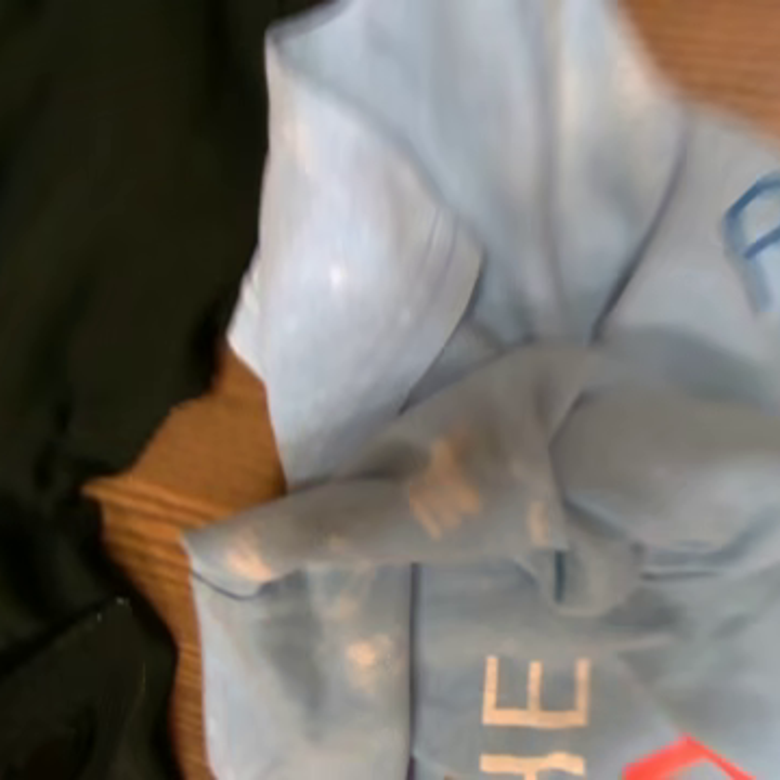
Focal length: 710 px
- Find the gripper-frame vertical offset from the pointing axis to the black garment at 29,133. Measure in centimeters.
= up: 4.9
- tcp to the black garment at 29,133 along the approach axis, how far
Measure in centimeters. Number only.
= 15.5
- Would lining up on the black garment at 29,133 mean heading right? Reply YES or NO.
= NO
